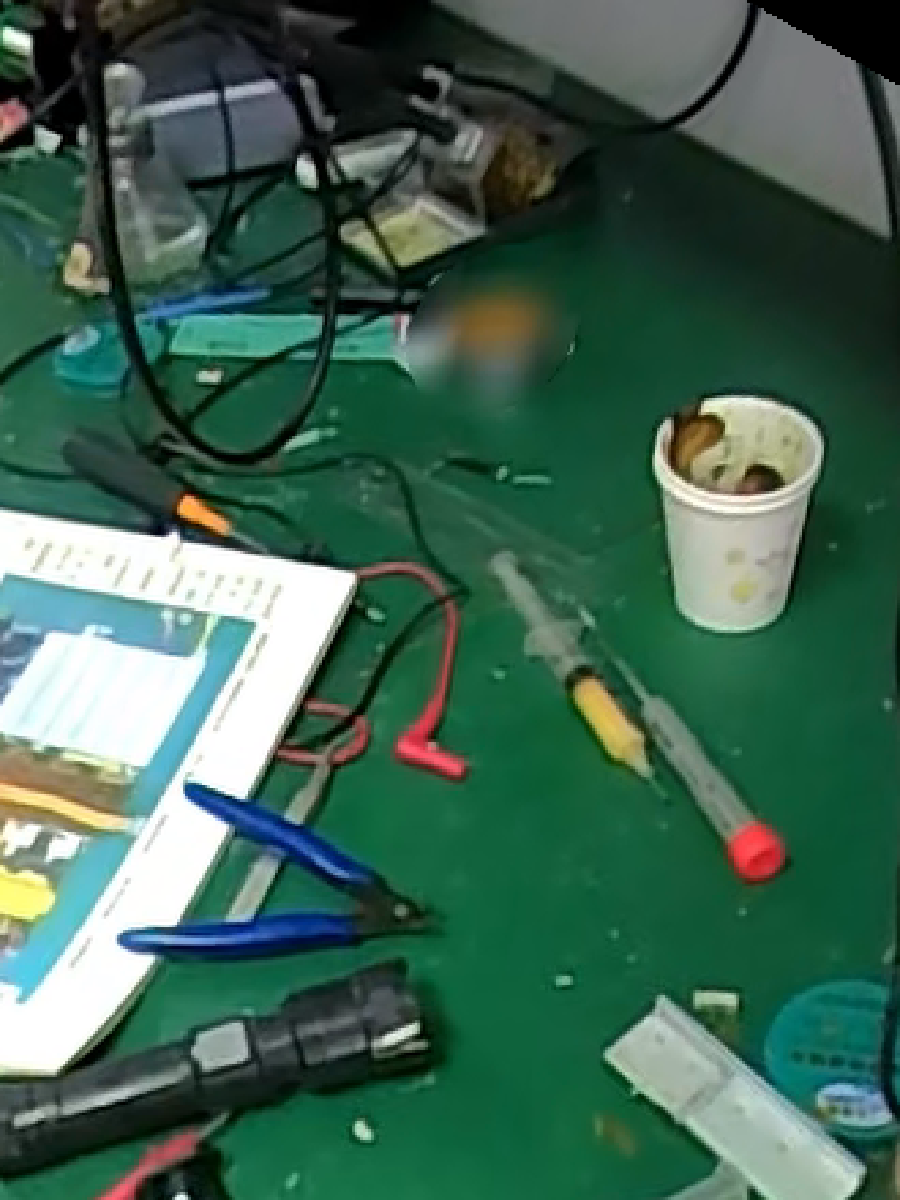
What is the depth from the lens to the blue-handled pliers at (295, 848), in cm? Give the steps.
Edge pixels: (194, 805), (415, 902)
Real size parallel to the image plane ≈ 9.8 cm
Apparent size = √((415 − 194)² + (902 − 805)²) = 241 px
Focal length ≈ 1680 px
Distance from the camera = focal length × real size ÷ apparent size = 1680 × 9.8 ÷ 241 = 68.3 cm
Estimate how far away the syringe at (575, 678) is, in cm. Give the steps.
Edge pixels: (492, 557), (653, 777)
Real size parallel to the image plane ≈ 12.4 cm
Apparent size = √((653 − 492)² + (777 − 557)²) = 273 px
Distance from the camera = focal length × real size ÷ apparent size = 1680 × 12.4 ÷ 273 = 76.3 cm
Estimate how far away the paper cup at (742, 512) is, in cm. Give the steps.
Edge pixels: (737, 394), (737, 634)
Real size parallel to the image plane ≈ 11.1 cm
Apparent size = 634 − 394 = 240 px
Distance from the camera = focal length × real size ÷ apparent size = 1680 × 11.1 ÷ 240 = 77.7 cm
